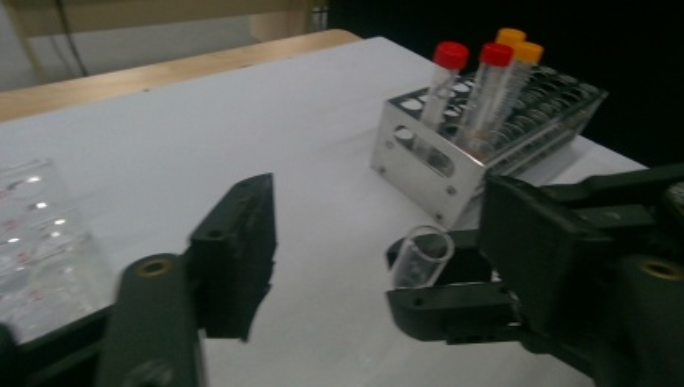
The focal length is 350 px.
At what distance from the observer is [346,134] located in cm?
38.3

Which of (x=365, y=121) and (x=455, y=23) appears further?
(x=455, y=23)

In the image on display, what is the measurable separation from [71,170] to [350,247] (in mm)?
244

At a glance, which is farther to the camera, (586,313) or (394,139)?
(394,139)

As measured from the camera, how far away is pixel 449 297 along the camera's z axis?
0.12 m

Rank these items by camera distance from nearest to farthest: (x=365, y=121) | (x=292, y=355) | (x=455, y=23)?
(x=292, y=355)
(x=365, y=121)
(x=455, y=23)

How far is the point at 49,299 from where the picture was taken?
0.15m

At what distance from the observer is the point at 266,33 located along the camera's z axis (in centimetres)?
206.1

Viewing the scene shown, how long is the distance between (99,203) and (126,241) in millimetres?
48

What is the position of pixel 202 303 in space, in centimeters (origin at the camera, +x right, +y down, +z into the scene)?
(-2.9, 2.3, 7.3)

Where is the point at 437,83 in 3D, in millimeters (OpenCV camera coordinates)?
(70, -81, 256)

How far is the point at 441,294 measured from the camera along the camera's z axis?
0.406 ft

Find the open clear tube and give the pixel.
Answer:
(420,257)

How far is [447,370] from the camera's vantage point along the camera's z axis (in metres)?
0.21

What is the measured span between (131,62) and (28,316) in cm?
202.1

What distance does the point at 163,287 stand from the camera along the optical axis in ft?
0.20

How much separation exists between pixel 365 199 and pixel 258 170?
0.10 meters

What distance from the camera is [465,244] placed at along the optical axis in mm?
146
